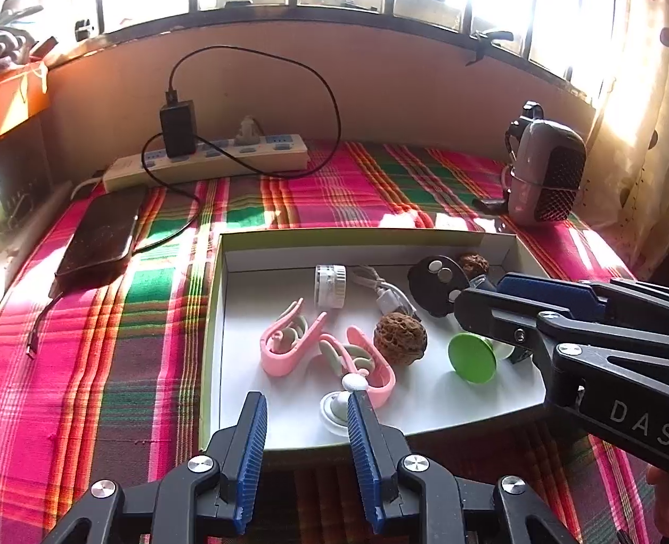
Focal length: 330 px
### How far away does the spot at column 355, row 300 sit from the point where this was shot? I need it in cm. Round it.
~22cm

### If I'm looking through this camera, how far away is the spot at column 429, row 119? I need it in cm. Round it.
~49cm

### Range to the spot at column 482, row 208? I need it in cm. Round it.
~36cm

